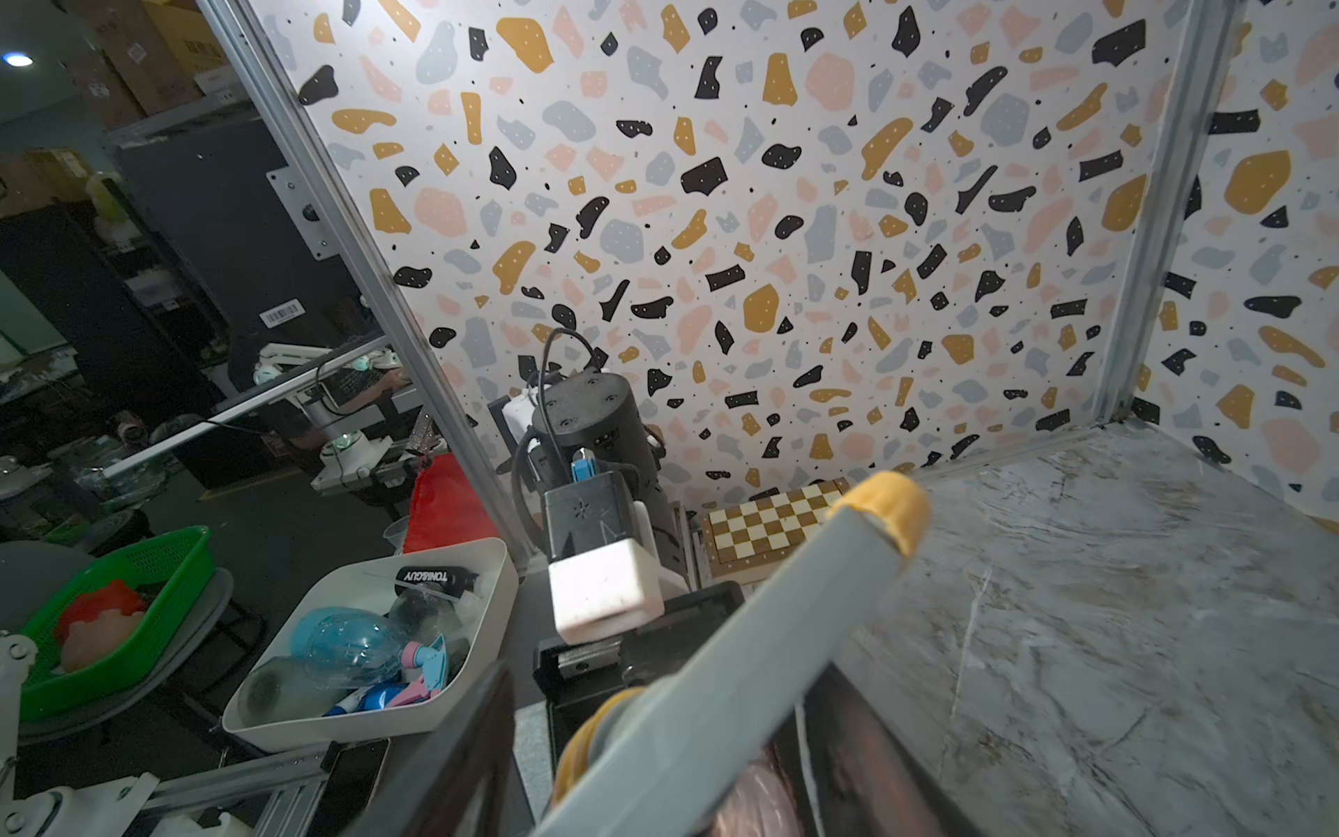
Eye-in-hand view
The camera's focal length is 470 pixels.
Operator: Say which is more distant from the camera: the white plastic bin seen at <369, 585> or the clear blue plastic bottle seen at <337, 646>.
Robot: The white plastic bin
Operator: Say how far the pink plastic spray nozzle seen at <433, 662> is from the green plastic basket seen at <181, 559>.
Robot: 94.5 cm
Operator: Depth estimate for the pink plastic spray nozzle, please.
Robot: 60.9 cm
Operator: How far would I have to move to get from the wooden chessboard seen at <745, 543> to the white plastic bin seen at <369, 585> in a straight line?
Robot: 63.1 cm
